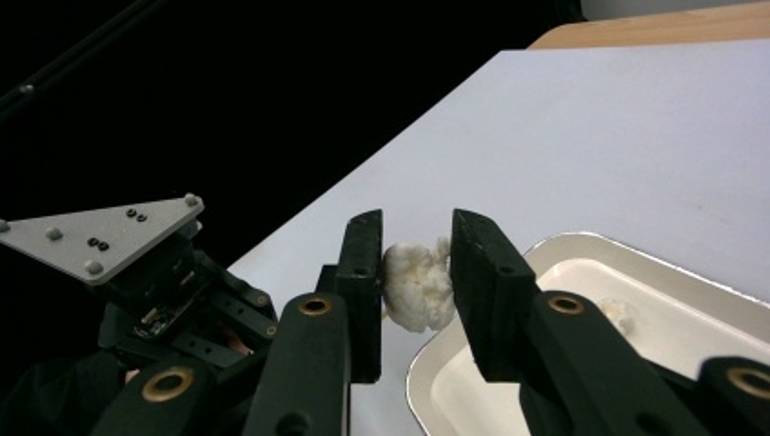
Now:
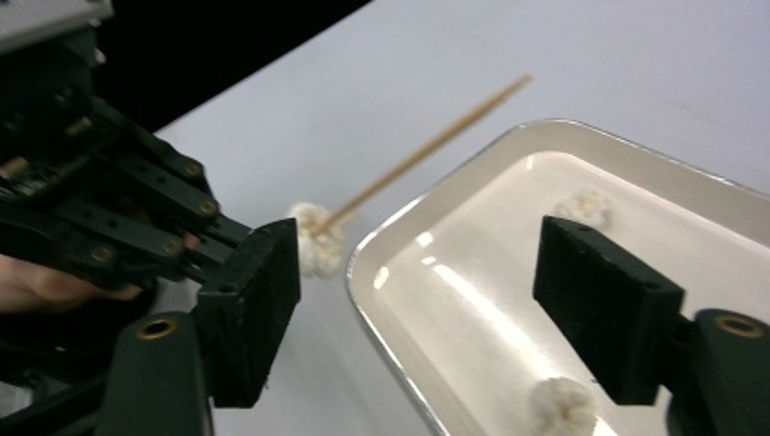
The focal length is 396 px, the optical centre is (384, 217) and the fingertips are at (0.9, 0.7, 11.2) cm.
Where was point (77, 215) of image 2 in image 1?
[186, 345]
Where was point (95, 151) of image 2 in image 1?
[196, 296]
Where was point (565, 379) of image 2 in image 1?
out of view
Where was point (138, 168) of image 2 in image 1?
[225, 302]
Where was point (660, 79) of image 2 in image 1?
[674, 180]
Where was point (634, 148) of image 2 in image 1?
[645, 257]
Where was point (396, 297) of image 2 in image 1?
[448, 400]
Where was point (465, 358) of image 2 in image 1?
out of view
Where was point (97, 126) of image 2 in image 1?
[198, 275]
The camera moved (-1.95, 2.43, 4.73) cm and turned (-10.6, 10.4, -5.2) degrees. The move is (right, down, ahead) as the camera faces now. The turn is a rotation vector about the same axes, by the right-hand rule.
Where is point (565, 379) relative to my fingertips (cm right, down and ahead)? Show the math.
Same point in image 1: out of view, so can't triangulate
Estimated depth ≈ 14.1 cm
Right of the camera = (x − centre x) × depth ÷ focal length = (565 − 384) × 14.1 ÷ 396 = 6.4 cm
Down from the camera = (y − centre y) × depth ÷ focal length = (379 − 217) × 14.1 ÷ 396 = 5.8 cm
From the fingertips = (right, down, depth) − fingertips = (6.4, 5.8, 14.1) − (0.9, 0.7, 11.2) = (5.5, 5.1, 2.9) cm
Between the fingers? no
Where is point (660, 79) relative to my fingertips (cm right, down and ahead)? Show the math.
Same point in image 1: (674, 180)
Lens distortion: small
Corrected for the turn = (674, 180) rotated by (10.6, -10.4, 5.2) degrees = (587, 134)
Parallax in x = 587 − 660 = -73 px
Pixels from centre = 587 − 384 = 203 px
Depth = (focal length × move right − pixels from centre × move ahead) ÷ parallax = (396 × (-1.95) − 203 × 4.73) ÷ (-73) = (-772.2 − 960.19) ÷ (-73) = -1732.39 ÷ (-73) = 23.7 cm
Right of the camera ≈ 16.7 cm
Down from the camera ≈ -8.4 cm
From the fingertips = (right, down, depth) − fingertips = (16.7, -8.4, 23.7) − (0.9, 0.7, 11.2) = (15.8, -9.1, 12.5) cm
Between the fingers? no
